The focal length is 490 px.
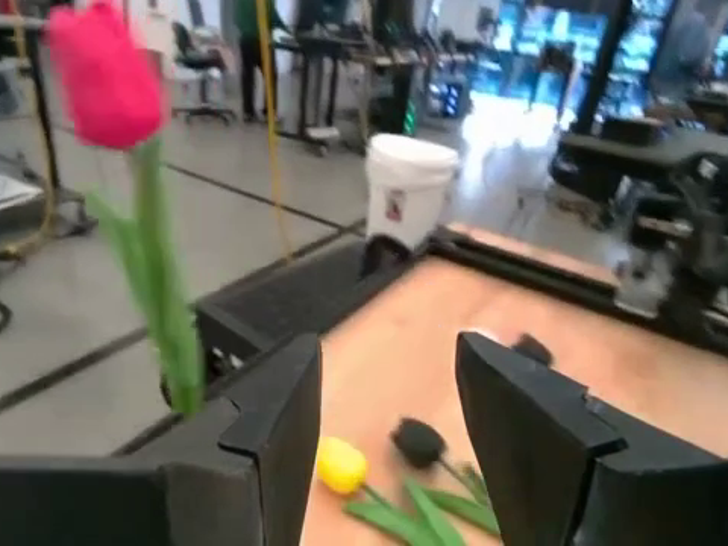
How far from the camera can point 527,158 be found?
16.807 feet

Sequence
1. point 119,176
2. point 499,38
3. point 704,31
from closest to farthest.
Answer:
point 704,31
point 119,176
point 499,38

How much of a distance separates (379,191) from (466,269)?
6.265 feet

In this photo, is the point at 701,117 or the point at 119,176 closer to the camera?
the point at 701,117

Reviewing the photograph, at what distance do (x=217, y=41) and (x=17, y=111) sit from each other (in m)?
2.811

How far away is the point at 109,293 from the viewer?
2.205 m

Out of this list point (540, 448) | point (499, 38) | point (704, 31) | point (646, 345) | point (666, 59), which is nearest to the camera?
point (540, 448)

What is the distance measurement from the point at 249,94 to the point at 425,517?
550.6cm

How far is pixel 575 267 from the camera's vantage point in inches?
32.91

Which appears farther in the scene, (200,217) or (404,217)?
(200,217)

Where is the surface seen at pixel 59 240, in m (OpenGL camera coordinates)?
(-1.640, 0.176, -2.570)

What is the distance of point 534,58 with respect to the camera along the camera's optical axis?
16.904ft

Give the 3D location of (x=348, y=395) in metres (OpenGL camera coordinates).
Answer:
(-0.017, -0.123, -0.495)

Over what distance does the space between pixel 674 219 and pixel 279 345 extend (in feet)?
1.467

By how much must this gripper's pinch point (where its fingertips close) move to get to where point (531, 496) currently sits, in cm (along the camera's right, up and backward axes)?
(1.9, -1.3, 3.6)

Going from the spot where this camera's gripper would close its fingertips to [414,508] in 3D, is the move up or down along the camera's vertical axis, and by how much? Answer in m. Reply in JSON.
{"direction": "down", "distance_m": 0.166}

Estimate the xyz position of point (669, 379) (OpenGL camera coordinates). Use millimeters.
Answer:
(368, -129, -602)

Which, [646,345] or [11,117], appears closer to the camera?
[646,345]

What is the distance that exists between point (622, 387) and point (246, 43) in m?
5.475

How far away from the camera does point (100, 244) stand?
101.65 inches

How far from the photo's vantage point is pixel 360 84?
492.9 cm

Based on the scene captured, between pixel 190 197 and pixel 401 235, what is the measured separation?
1.581 metres

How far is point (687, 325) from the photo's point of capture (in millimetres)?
675

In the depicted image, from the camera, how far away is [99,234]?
8.804 feet

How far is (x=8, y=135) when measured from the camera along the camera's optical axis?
10.474ft

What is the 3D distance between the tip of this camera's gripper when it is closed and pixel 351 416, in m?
0.378

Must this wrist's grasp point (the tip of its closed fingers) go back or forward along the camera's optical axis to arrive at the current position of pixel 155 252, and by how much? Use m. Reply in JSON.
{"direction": "forward", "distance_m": 0.086}
